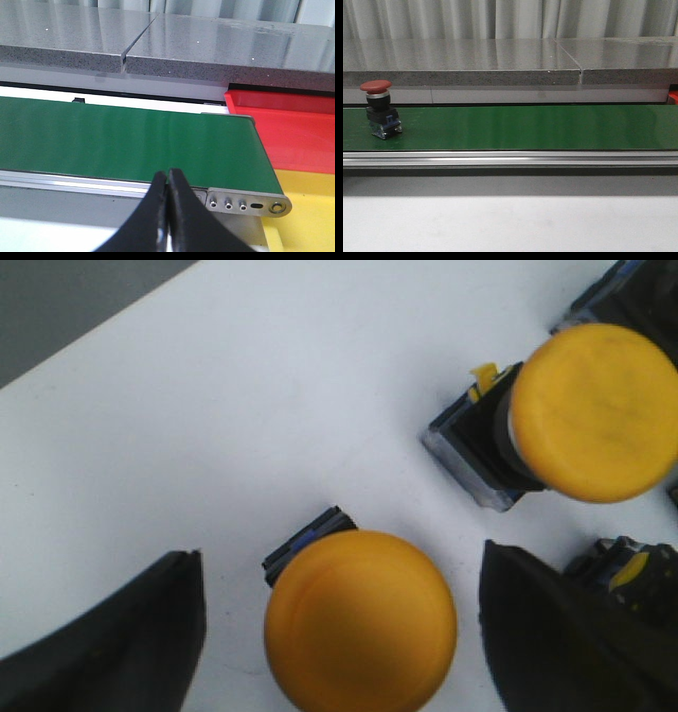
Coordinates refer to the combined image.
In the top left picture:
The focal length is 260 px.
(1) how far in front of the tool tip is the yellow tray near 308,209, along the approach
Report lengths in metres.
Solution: 0.166
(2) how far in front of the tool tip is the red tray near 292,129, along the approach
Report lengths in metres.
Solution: 0.358
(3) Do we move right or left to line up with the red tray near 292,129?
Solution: right
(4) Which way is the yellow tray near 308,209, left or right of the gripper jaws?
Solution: right
